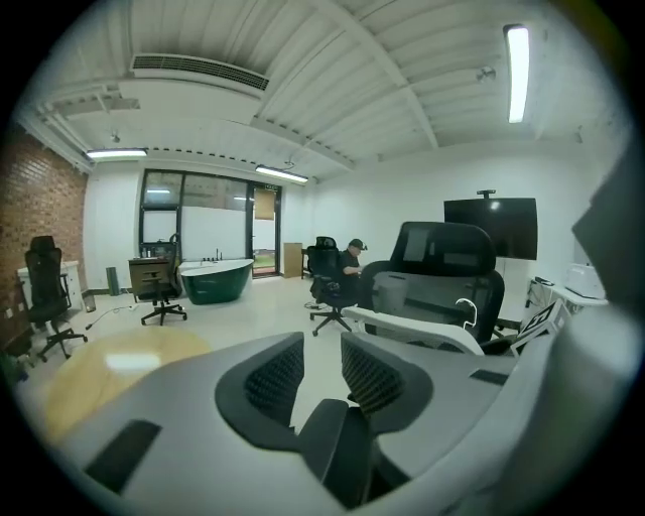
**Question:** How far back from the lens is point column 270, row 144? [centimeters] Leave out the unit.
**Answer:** 316.0

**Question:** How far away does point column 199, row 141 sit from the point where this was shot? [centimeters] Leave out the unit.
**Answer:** 253.6

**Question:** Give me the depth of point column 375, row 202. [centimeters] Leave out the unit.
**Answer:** 361.1

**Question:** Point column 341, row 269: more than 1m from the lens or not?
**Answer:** Yes.

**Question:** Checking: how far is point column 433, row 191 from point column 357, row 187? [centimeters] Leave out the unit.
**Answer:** 203.4

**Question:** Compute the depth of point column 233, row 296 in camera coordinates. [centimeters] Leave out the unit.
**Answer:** 300.0

